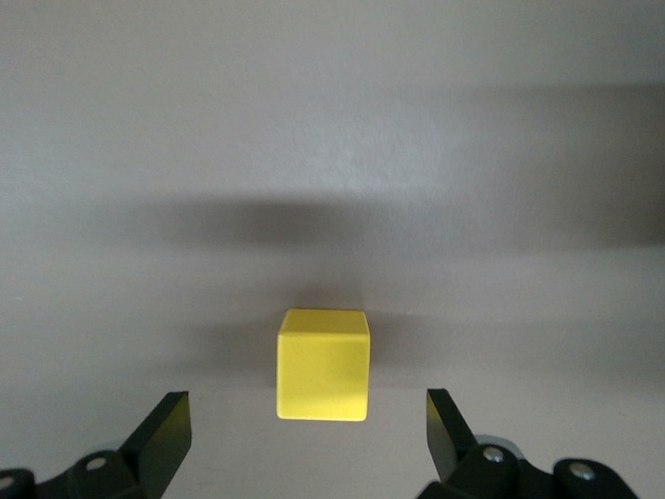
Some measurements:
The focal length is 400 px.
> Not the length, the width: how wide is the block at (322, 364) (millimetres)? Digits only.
50
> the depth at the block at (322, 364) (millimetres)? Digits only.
219
